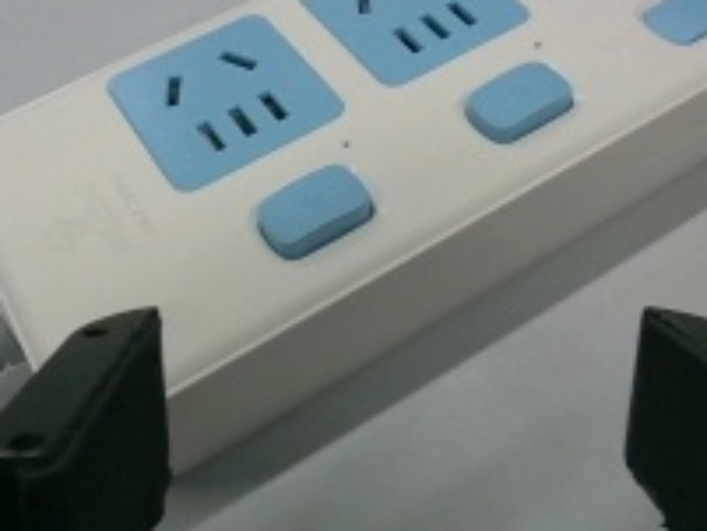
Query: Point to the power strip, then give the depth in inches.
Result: (385, 110), 5.4 inches
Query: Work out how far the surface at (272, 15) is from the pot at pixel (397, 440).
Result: can't see any pot
